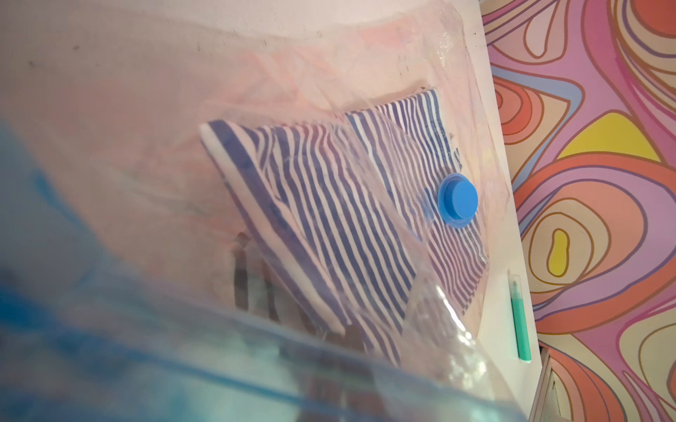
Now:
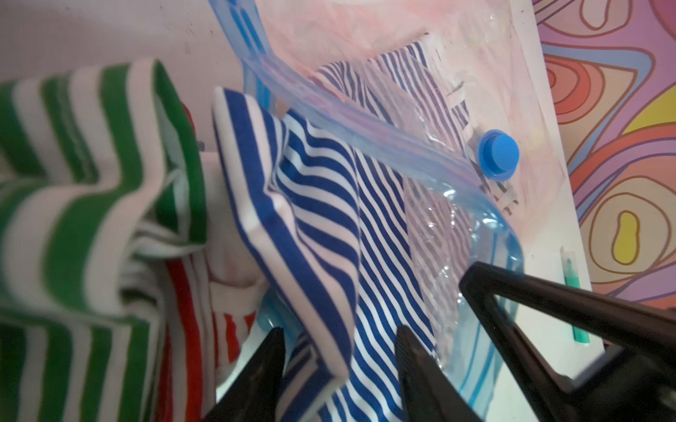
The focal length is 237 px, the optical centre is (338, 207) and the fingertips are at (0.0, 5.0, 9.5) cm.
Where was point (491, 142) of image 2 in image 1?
[452, 189]
